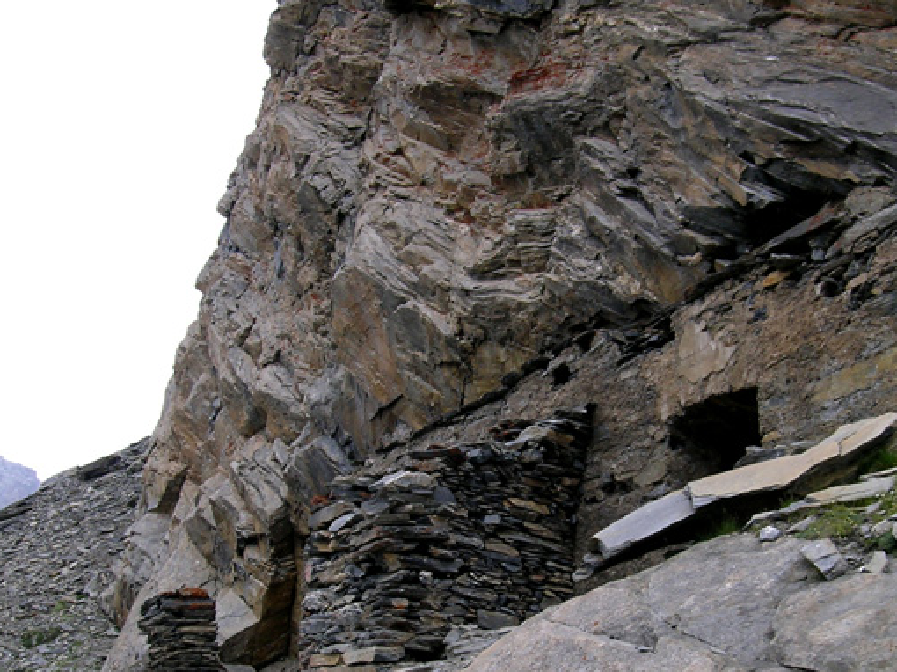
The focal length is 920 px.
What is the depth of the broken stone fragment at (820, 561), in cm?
613.3
